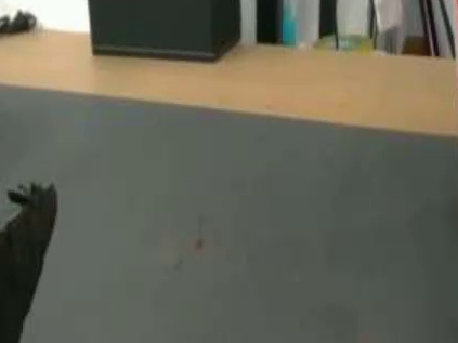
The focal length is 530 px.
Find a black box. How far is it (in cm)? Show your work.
Location: (174, 10)
Opposite edges: (89, 9), (239, 9)
Size in the image = 239 - 89 = 150 px
Actual size ≈ 22.6 cm
Depth = focal length · actual size / size in the image = 530 · 22.6 / 150 = 79.9 cm
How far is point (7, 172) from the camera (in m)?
0.490
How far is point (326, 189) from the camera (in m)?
0.444
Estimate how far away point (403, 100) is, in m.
0.613
